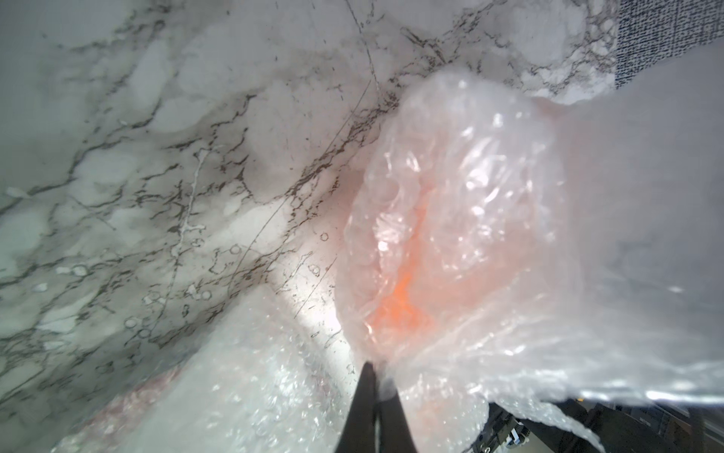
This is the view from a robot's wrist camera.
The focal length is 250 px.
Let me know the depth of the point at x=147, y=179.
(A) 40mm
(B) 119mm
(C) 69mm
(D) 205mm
(B) 119mm
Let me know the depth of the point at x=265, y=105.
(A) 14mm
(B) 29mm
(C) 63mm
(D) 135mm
(D) 135mm
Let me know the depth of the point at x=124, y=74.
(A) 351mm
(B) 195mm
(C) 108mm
(C) 108mm
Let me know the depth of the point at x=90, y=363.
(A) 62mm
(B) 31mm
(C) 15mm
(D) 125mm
(D) 125mm
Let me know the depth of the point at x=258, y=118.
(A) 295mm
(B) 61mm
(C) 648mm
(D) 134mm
(D) 134mm
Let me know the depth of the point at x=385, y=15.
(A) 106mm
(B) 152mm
(B) 152mm
